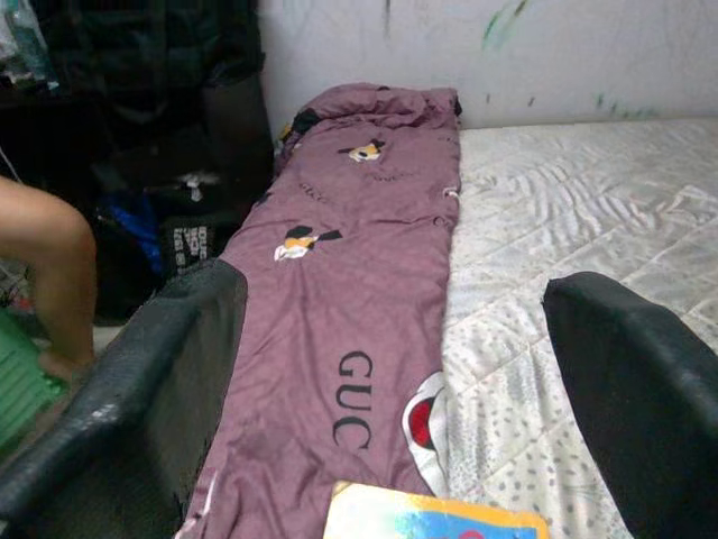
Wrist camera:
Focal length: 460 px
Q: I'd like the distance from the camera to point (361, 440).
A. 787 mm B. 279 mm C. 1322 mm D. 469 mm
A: D
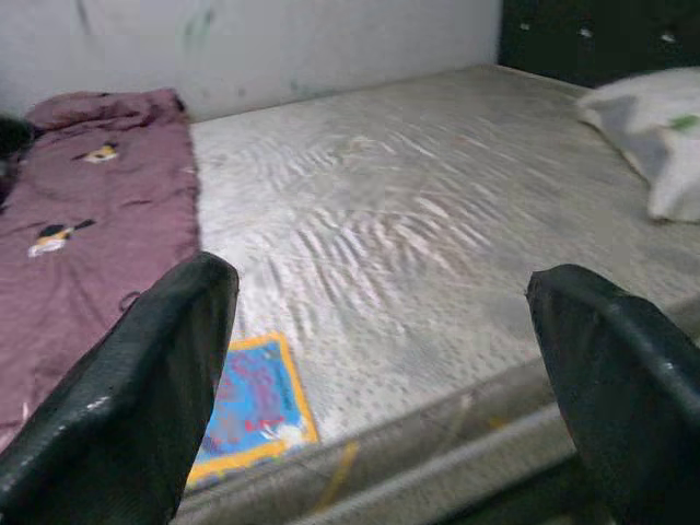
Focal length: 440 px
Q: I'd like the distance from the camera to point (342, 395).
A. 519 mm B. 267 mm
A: A
